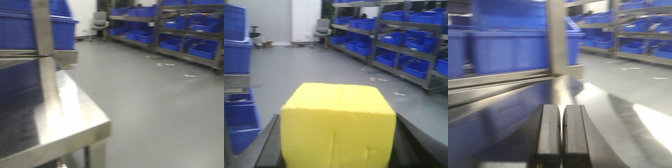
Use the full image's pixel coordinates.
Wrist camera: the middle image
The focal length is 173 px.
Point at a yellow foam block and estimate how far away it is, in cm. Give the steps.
Position in the image: (340, 105)
Endpoints: (280, 125), (395, 125)
Size in pixels = 395 − 280 = 115 px
Actual size ≈ 5.1 cm
Depth = focal length × actual size / size in pixels = 173 × 5.1 / 115 = 7.7 cm
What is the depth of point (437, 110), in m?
2.08
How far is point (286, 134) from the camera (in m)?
0.08
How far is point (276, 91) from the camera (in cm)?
241.5
